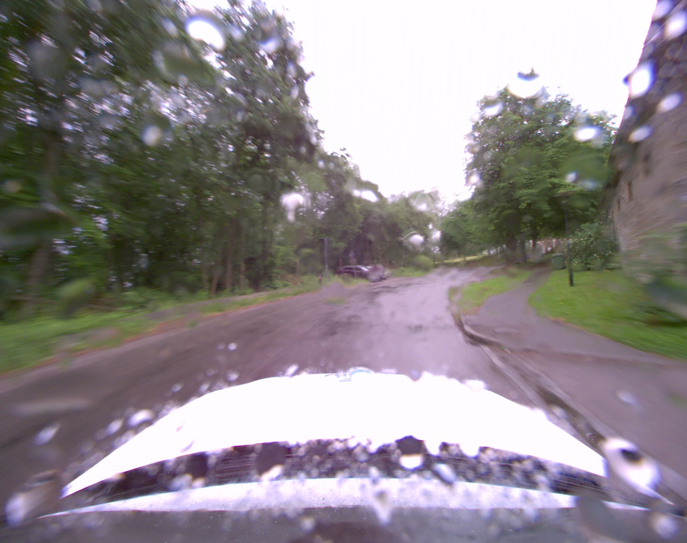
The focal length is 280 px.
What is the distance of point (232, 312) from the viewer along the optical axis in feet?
32.5

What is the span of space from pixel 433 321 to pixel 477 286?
842cm

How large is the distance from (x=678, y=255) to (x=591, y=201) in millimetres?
27776

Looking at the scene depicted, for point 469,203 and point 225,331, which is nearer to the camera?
point 225,331

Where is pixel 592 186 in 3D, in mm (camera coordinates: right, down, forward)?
(20422, -6917, 23077)

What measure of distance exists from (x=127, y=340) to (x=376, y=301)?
795 centimetres

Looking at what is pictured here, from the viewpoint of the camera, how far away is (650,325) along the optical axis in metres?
4.81

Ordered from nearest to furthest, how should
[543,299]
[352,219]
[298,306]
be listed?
[543,299], [298,306], [352,219]

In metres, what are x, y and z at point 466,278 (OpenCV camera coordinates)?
(9.71, 0.55, 22.26)

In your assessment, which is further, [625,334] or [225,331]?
[225,331]

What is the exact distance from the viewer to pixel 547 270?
18.7m

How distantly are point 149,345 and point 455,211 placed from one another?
65356 millimetres

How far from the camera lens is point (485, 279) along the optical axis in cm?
1980

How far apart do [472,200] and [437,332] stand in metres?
22.2

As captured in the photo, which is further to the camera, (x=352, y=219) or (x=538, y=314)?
(x=352, y=219)

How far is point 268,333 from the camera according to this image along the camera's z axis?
666 cm

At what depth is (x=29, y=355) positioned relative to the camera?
4.83 metres

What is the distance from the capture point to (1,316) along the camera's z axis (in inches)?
419

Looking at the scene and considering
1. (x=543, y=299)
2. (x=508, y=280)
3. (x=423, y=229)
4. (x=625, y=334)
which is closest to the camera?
(x=625, y=334)

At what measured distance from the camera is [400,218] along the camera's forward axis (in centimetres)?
4828

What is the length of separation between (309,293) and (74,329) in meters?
10.7

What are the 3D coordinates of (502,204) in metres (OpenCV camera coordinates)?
(13.06, -5.49, 23.14)

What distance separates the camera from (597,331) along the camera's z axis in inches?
205
